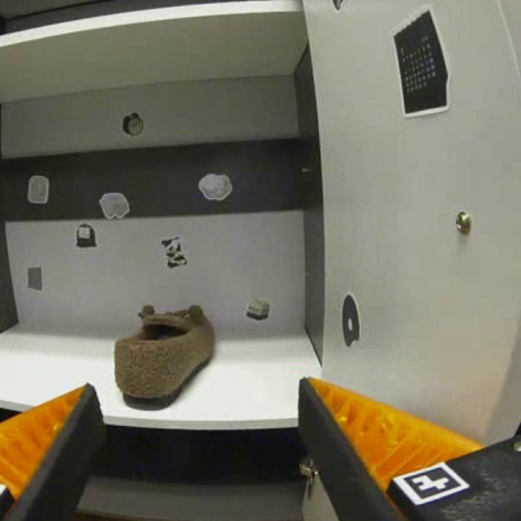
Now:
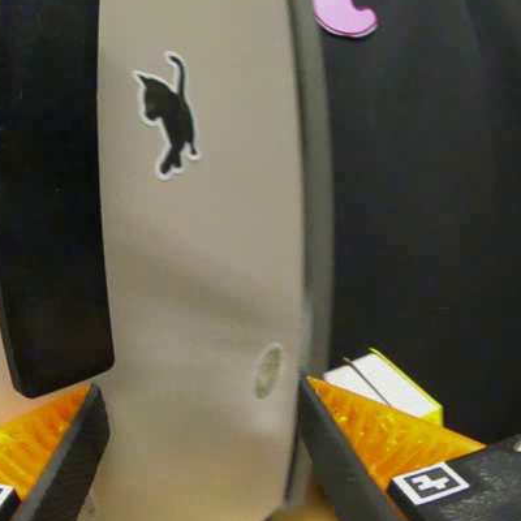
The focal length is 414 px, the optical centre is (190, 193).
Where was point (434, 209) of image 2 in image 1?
hidden
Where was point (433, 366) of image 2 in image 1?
hidden
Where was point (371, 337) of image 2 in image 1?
hidden
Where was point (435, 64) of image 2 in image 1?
hidden
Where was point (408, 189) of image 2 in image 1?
hidden
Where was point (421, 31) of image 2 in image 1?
hidden
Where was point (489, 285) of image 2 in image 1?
out of view
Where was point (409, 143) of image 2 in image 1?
hidden
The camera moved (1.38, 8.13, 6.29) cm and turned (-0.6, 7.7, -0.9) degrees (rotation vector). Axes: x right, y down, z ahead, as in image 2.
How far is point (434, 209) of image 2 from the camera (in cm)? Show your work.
Same point in image 1: hidden, so can't triangulate
Depth by eye ≈ 74.4 cm
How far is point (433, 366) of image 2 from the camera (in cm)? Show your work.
Same point in image 1: hidden, so can't triangulate
Depth by eye ≈ 73.3 cm
